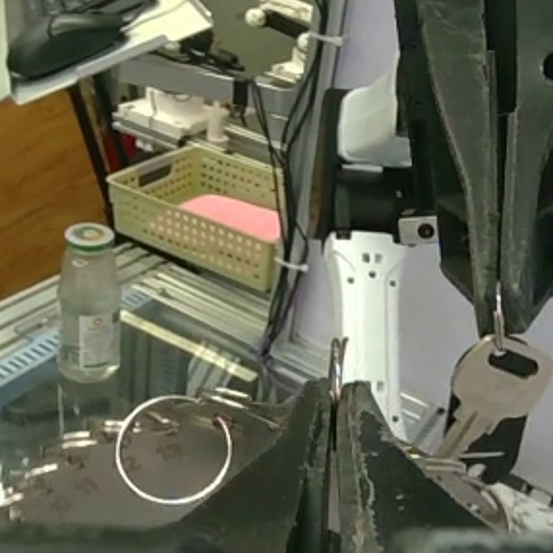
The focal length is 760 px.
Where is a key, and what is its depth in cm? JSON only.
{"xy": [495, 385], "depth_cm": 18.5}
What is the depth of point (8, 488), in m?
0.679
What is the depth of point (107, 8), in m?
0.702
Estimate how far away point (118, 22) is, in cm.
65.6
